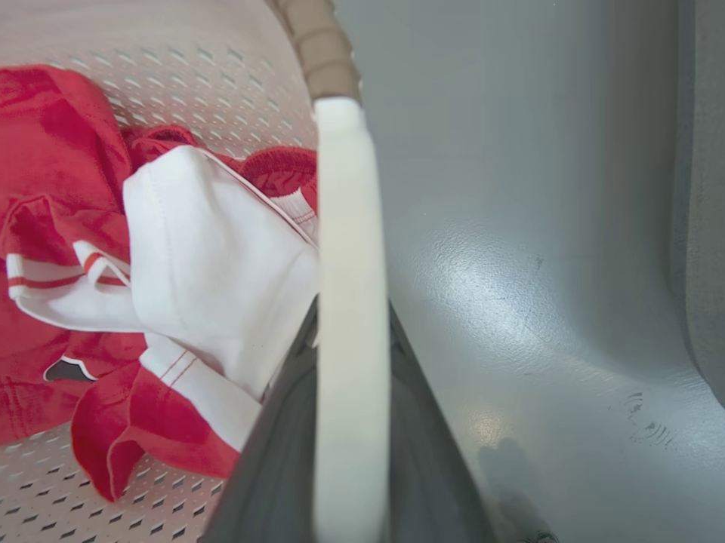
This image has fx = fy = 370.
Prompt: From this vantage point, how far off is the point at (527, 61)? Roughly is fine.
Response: 207 millimeters.

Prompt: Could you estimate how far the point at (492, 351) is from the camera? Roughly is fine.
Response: 205 millimeters.

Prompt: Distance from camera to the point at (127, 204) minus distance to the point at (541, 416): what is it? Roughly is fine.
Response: -61 millimeters.

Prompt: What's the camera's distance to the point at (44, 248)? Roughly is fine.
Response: 130 millimeters.

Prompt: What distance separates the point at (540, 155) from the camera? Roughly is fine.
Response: 204 millimeters.

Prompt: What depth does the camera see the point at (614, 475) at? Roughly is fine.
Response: 199 millimeters.

